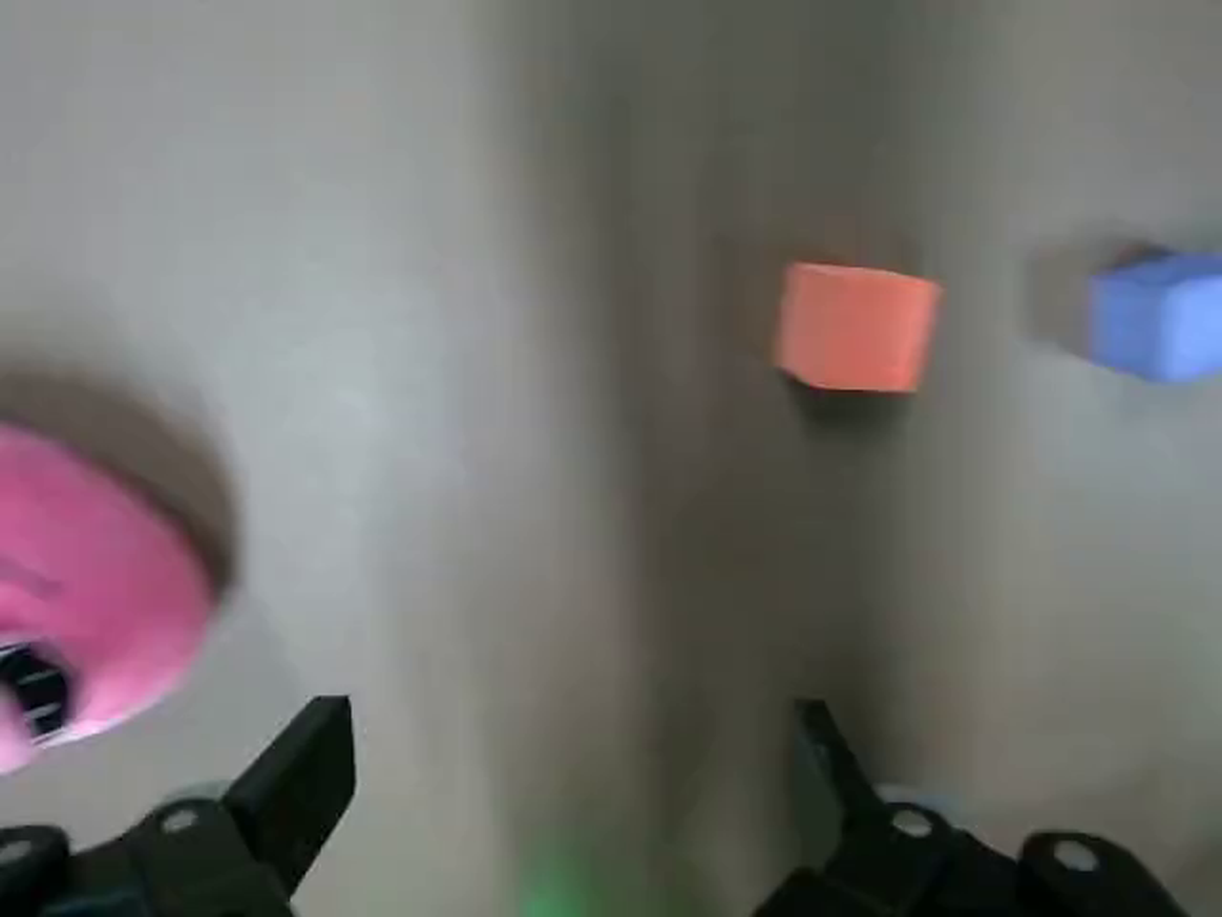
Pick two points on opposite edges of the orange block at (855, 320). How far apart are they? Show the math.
Physical span ≈ 7.0 cm
Opposite edges: (845, 390), (864, 267)
Span in the image = √((864 - 845)² + (390 - 267)²) = 124 px
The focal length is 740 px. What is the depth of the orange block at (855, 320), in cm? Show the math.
Distance = focal length · physical span / span in the image = 740 · 7.0 / 124 = 41.8 cm
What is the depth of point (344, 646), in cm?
51.1
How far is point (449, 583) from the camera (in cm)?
50.3
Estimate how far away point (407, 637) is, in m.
0.515
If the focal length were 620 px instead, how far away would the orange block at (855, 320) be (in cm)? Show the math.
Distance = focal length · physical span / span in the image = 620 · 7.0 / 124 = 35.0 cm
